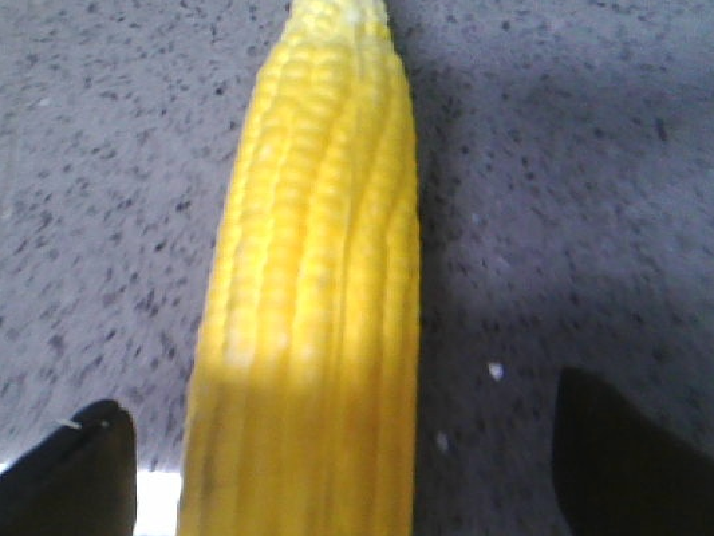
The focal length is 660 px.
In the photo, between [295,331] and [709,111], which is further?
[709,111]

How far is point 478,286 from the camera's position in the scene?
0.175m

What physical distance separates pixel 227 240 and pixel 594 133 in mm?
103

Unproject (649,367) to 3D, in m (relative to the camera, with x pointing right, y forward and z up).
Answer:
(0.074, 0.171, -0.025)

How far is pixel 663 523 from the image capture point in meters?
0.086

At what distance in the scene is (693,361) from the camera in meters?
0.171

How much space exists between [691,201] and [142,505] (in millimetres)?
163

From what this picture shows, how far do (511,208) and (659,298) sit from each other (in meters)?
0.044

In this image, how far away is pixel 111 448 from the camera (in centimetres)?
10.4

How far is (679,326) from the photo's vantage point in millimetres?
172

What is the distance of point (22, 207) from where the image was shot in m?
0.180

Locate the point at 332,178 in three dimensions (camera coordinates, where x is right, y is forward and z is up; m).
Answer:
(-0.005, 0.136, 0.018)

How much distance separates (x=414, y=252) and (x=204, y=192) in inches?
2.57

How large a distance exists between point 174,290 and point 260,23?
7.8 centimetres

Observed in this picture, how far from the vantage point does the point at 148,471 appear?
17.1 centimetres

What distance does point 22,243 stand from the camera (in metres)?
0.179

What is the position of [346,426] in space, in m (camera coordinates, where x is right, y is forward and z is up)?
(-0.002, 0.130, -0.031)

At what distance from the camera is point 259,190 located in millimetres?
138

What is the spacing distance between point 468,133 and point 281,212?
0.068 meters

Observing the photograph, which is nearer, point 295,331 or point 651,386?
point 295,331

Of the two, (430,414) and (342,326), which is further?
(430,414)
